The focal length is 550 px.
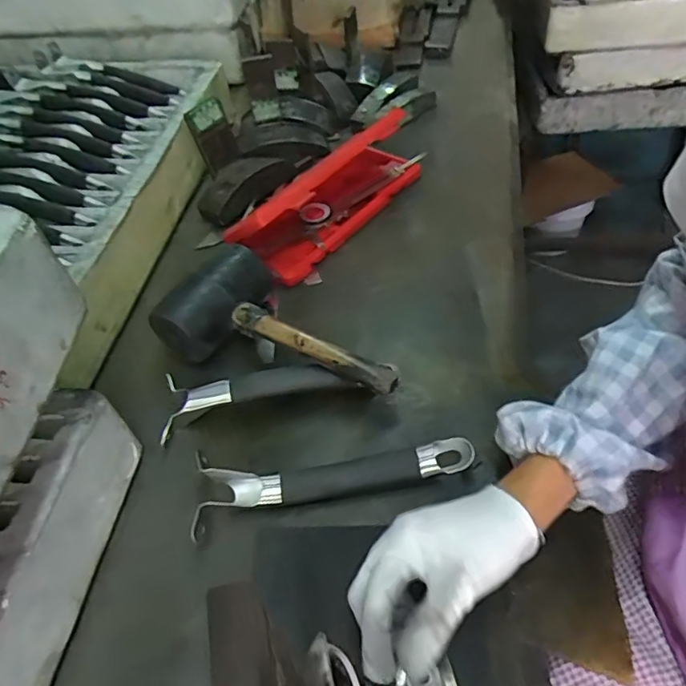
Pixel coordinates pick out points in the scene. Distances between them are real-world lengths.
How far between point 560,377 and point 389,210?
1.107m

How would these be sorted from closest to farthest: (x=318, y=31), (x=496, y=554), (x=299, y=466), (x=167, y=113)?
(x=496, y=554) < (x=299, y=466) < (x=167, y=113) < (x=318, y=31)

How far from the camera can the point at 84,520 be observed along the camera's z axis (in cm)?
39.6

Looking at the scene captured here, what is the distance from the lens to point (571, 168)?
174.1 cm

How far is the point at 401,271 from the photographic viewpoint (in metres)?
0.614

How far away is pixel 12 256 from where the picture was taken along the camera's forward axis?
0.992 feet

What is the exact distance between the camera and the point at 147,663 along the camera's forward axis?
1.224 ft

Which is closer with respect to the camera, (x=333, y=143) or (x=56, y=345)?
(x=56, y=345)

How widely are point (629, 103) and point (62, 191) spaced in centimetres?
114.0

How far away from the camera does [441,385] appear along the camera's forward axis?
0.499 metres

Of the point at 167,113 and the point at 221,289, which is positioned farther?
the point at 167,113

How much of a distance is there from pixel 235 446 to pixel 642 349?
32.4 centimetres

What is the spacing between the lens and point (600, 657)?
1.219 ft

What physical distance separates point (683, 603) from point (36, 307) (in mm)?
446

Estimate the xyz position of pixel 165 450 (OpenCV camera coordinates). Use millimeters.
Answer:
(-157, 95, 488)

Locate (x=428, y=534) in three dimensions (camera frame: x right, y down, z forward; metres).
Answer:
(0.052, 0.117, 0.335)

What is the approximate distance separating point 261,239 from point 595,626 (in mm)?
473

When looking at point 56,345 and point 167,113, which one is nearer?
point 56,345

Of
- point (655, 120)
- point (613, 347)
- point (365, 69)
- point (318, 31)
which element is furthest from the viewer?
point (655, 120)

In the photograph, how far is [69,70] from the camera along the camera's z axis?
0.758 metres

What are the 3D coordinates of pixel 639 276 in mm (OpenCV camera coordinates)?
(970, -219, 1806)

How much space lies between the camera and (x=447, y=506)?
0.362 metres

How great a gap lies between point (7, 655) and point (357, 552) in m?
0.223
